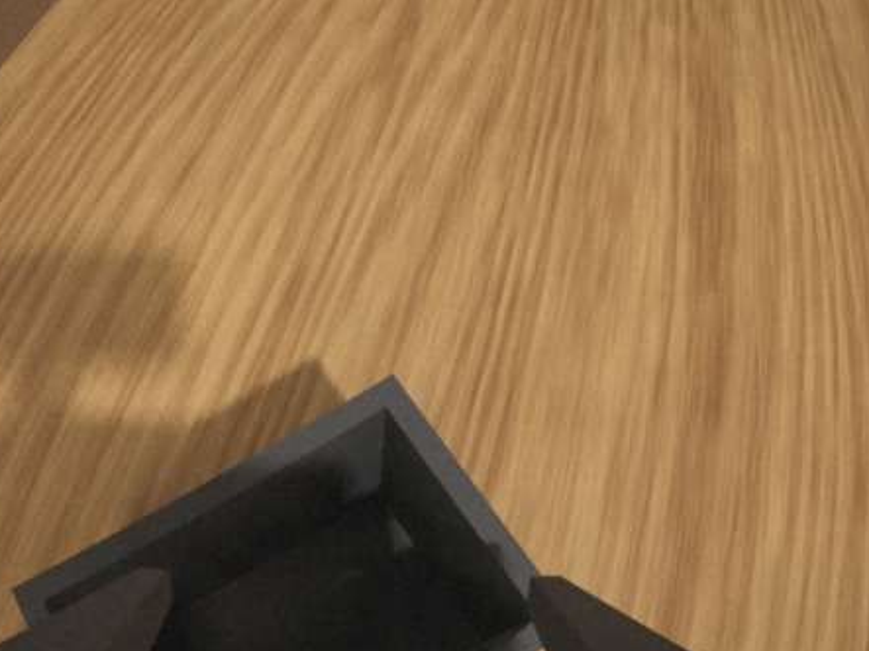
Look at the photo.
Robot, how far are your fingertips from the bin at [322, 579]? Roughly 106 millimetres.
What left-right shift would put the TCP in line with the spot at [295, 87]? Something like 28 millimetres left.
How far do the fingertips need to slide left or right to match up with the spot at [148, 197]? It comes to 89 millimetres left.
